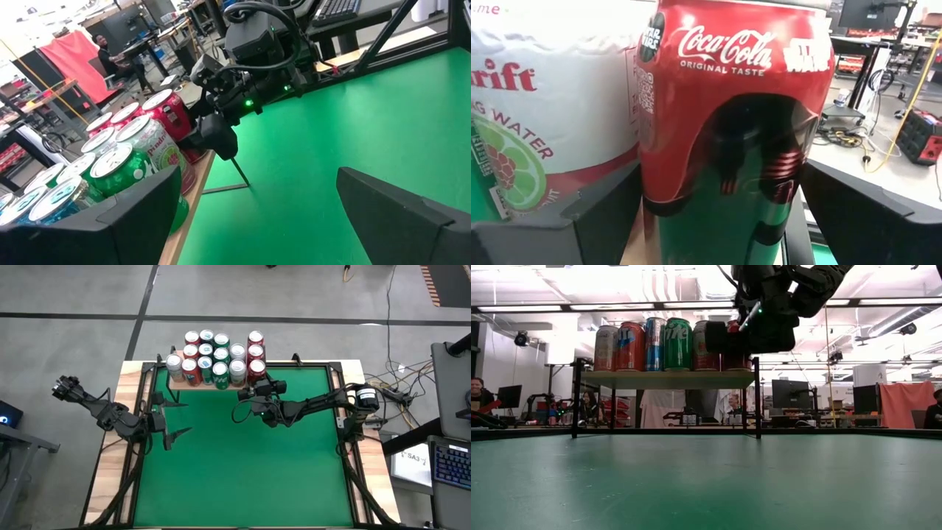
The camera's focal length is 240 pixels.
how much distance between gripper fingers and the red Coca-Cola can at pixel (x=736, y=110)
In cm, please.
=> 4.8
